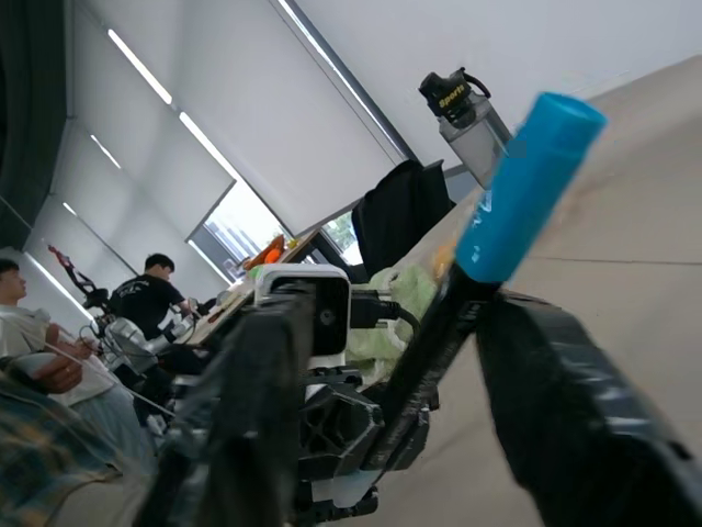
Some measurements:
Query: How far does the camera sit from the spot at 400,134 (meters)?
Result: 1.374 meters.
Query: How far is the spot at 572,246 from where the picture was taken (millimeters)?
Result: 388 millimeters.
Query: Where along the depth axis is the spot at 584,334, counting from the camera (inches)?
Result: 3.0 inches.
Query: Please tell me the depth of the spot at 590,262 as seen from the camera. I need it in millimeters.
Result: 351 millimeters.
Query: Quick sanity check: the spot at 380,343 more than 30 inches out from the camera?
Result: No.
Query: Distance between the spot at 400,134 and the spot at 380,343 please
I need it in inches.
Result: 42.2 inches.
